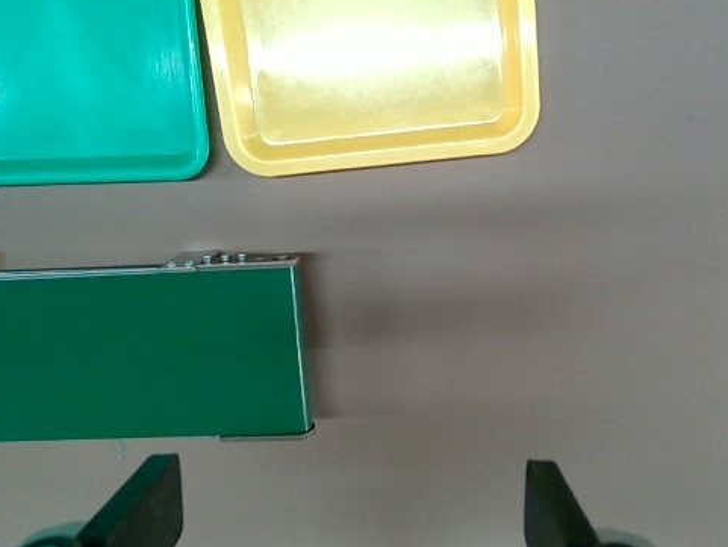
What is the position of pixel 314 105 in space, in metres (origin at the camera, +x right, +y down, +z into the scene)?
(-0.043, -0.146, 0.509)

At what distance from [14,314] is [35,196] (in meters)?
0.116

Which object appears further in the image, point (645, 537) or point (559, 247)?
point (645, 537)

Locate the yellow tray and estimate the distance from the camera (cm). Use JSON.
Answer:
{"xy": [524, 44], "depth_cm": 46.4}

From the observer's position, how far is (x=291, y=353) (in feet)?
1.649

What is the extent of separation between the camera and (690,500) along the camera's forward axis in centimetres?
57.7

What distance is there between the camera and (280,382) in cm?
50.9

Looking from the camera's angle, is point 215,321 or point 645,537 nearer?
point 215,321

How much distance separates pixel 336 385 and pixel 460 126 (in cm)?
27.1

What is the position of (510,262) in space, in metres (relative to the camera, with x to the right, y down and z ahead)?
(0.135, -0.010, 0.530)

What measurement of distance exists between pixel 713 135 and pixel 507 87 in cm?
18.5

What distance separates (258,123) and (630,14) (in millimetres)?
329

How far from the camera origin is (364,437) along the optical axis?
58.8 centimetres

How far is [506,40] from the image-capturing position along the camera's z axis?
1.571ft

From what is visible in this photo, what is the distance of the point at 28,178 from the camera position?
526mm

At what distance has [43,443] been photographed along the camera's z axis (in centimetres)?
62.1

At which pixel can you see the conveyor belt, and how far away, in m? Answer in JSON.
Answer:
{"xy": [91, 349], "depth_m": 0.510}

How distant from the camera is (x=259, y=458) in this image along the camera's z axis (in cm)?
60.5

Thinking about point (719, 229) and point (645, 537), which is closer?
point (719, 229)
